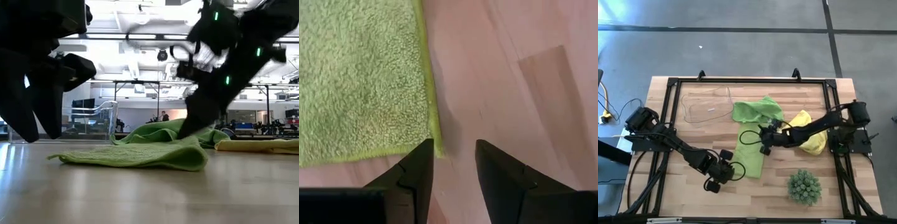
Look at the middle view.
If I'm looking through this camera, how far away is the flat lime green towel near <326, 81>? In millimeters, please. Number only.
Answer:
136
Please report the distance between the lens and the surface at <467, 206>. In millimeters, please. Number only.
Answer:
124
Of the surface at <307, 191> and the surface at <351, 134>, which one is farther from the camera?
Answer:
surface at <351, 134>
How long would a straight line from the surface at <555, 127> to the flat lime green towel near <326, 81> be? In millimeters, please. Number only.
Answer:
154
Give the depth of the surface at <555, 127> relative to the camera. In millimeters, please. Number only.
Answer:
126
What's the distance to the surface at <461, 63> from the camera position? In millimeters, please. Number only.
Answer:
133
